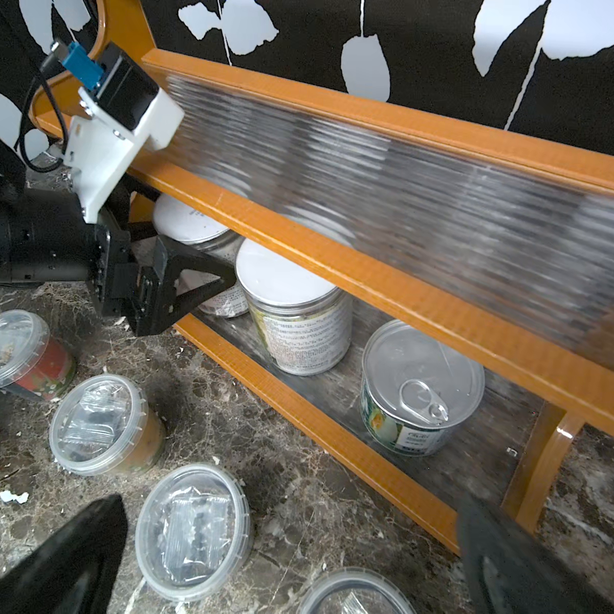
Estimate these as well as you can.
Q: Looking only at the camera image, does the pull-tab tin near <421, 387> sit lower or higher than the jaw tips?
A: higher
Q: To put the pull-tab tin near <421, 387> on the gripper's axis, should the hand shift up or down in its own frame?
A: down
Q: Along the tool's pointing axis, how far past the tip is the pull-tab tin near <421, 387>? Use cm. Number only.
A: 11
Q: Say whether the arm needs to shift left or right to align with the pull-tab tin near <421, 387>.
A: right
